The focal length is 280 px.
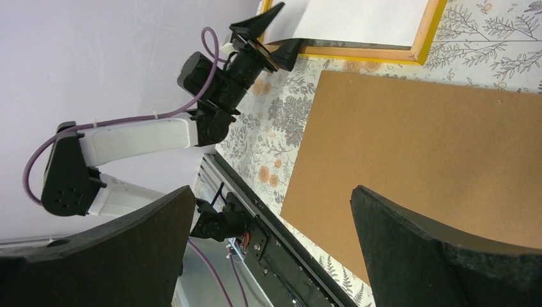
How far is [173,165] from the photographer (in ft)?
2.829

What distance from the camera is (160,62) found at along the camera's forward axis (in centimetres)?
70.6

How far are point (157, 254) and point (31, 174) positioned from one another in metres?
0.787

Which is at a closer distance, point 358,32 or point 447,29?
point 447,29

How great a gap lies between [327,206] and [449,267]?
0.430 m

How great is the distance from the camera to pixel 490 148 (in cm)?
31.2

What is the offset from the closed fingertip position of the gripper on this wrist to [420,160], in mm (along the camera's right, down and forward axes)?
(199, -14, 221)

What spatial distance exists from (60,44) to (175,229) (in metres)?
0.679

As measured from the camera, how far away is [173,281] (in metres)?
0.118

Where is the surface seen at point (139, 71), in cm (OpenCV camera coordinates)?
(-33.8, -21.3, 68.9)

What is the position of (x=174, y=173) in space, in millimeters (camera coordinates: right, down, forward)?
(-313, 52, 875)

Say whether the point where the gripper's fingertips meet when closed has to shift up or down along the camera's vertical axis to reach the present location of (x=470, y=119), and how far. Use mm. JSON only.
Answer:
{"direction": "up", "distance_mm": 63}

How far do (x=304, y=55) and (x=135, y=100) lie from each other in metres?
0.452

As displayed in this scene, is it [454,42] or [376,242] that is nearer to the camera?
[376,242]

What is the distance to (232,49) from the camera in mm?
562

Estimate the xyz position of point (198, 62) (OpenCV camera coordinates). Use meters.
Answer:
(-0.126, -0.158, 0.464)

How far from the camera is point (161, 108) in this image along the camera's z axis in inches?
29.82

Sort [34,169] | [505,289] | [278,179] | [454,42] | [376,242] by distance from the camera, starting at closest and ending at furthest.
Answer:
1. [505,289]
2. [376,242]
3. [454,42]
4. [278,179]
5. [34,169]

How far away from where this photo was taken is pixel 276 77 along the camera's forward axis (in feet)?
2.090

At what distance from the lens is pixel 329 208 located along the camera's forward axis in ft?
1.586

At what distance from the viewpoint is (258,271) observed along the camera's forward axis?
625mm

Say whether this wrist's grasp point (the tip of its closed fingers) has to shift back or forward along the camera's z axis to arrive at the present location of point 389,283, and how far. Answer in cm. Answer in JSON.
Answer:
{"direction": "back", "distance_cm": 5.0}

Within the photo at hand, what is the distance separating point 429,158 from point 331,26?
0.302 metres

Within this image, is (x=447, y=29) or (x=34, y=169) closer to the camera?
(x=447, y=29)

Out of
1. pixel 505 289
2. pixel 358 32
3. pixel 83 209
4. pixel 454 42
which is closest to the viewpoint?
pixel 505 289

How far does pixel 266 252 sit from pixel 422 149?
389mm

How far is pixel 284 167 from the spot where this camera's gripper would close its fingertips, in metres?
0.441
